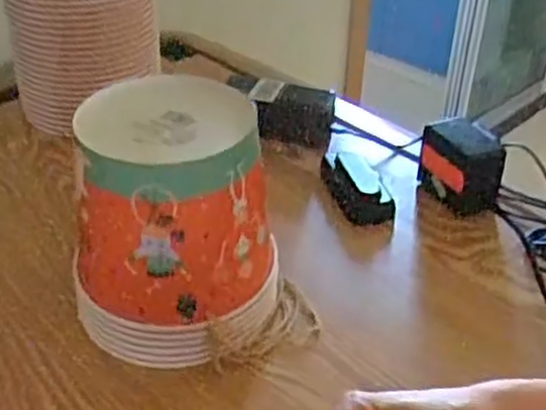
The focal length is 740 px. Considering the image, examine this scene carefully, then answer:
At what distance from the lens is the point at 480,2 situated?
2.25 m

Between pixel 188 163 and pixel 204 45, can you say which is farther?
pixel 204 45

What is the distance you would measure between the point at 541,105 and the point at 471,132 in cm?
219.9

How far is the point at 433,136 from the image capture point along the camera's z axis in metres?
0.72

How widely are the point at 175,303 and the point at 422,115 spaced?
83.93 inches

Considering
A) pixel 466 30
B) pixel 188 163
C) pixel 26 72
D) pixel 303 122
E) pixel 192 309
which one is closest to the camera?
pixel 188 163

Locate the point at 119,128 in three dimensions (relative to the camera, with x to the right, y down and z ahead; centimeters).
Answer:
(-10.9, -5.4, 52.9)

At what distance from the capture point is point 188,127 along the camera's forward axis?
54.9 cm

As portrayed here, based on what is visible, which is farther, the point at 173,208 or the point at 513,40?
the point at 513,40

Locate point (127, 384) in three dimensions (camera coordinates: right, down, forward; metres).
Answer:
(-0.107, 0.132, 0.551)

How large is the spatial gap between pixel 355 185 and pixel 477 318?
0.607 feet

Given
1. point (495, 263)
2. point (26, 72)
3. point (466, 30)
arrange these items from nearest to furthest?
point (495, 263) < point (26, 72) < point (466, 30)

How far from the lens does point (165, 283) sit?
1.717ft

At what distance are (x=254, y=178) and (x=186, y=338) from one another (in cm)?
13.9

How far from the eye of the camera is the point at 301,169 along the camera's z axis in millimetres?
793

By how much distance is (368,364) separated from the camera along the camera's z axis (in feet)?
1.90

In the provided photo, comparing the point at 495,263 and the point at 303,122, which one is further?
the point at 303,122

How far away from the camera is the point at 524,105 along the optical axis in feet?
8.65

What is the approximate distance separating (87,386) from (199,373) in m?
0.08

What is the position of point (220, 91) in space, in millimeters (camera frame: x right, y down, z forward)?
(-41, -88, 576)

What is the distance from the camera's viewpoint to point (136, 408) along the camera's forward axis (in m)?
0.53

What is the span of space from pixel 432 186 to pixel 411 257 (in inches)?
4.71

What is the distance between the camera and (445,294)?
646mm
